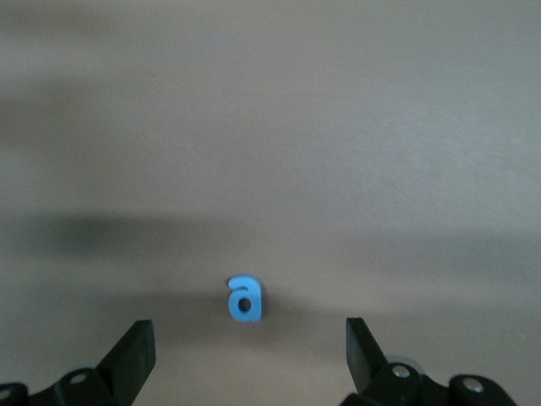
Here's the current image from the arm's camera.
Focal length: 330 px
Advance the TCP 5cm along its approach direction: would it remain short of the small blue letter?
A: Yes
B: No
A
